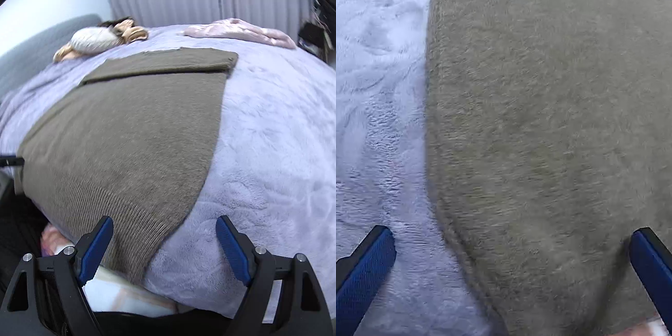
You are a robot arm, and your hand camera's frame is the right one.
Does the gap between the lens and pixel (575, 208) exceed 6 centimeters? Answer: yes
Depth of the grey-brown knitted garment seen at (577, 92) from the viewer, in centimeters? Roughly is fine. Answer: 13
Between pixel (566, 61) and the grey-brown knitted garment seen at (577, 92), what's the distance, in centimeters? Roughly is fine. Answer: 2
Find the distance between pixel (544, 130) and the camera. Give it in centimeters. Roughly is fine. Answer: 12
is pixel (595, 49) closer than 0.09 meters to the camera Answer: no
